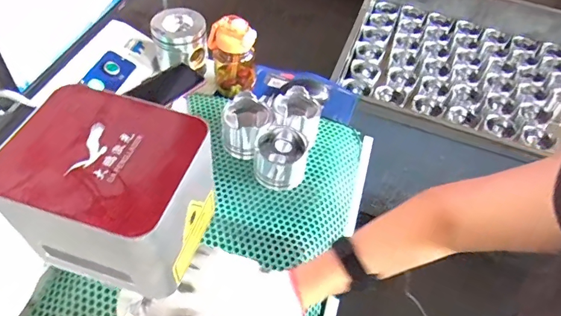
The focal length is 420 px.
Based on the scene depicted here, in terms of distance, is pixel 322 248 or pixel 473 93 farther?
pixel 473 93

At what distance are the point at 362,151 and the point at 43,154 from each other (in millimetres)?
720

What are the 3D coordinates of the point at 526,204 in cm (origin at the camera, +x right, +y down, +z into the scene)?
(21.2, 4.0, 35.9)

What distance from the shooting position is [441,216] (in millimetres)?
428

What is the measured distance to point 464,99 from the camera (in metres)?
1.31

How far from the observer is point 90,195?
24.8 cm

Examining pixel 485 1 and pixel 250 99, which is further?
pixel 485 1

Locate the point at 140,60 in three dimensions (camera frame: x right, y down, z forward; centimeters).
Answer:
(-31.8, -22.0, 94.0)

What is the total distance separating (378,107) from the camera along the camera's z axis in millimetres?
1060

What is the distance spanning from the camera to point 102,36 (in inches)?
37.19

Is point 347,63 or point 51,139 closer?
point 51,139

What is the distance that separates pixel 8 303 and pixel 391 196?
1.07m

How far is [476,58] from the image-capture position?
1.46 meters

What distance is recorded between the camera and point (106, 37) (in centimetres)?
94.8

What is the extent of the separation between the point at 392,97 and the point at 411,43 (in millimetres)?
299

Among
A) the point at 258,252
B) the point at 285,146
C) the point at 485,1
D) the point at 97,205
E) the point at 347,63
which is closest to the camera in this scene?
the point at 97,205

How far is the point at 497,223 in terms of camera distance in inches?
15.13

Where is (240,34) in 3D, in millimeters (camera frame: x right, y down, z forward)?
(-78, -243, 817)

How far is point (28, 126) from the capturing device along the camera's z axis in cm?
26.9

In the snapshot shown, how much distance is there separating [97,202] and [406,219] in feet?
1.06

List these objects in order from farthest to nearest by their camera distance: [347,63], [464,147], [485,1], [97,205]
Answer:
[485,1] > [347,63] > [464,147] > [97,205]

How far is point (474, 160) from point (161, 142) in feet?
3.31

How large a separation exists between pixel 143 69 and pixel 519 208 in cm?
82.2
